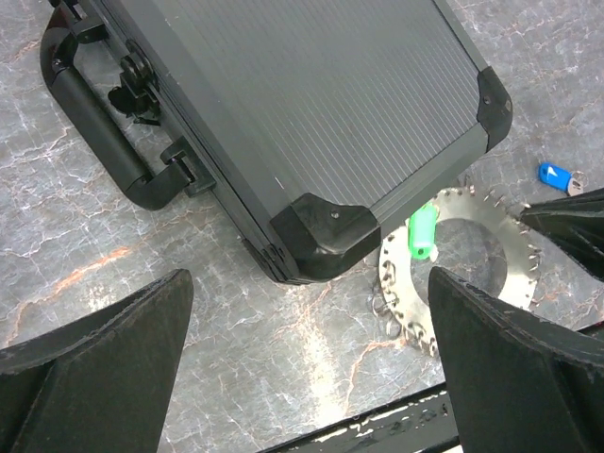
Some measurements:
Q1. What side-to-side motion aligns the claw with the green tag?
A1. right 95 millimeters

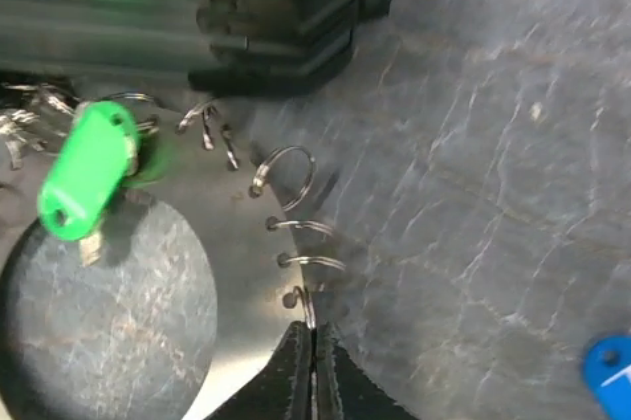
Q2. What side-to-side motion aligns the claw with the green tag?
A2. left 67 millimeters

